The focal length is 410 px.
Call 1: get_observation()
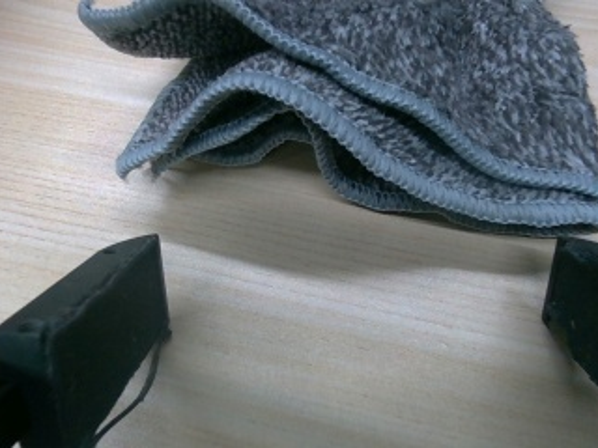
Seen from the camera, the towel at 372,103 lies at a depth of 0.088 metres.
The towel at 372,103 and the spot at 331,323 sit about 0.052 metres from each other.
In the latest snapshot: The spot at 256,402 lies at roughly 0.091 metres from the camera.
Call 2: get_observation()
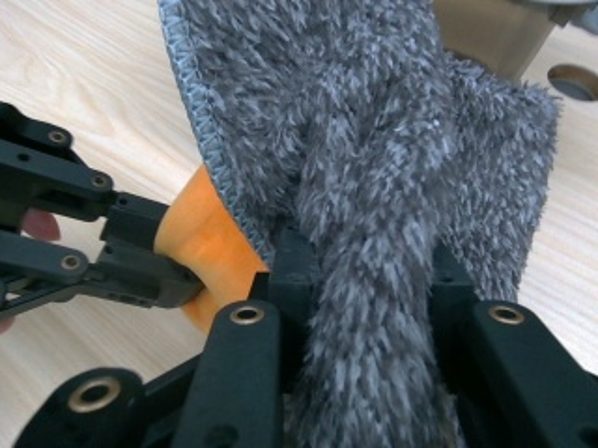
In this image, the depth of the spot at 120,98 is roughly 0.315 metres.
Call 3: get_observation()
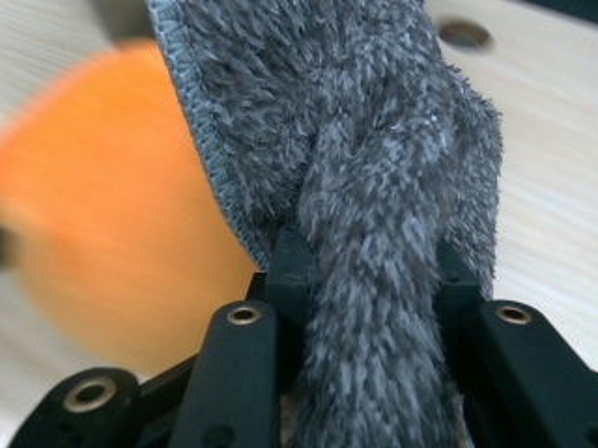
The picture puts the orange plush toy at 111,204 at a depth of 0.124 metres.
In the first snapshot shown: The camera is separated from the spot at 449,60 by 0.100 metres.
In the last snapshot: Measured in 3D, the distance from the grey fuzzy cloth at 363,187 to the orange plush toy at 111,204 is 0.080 metres.
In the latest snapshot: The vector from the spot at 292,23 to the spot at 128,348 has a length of 0.100 metres.
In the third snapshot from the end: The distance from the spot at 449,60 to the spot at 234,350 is 0.089 metres.
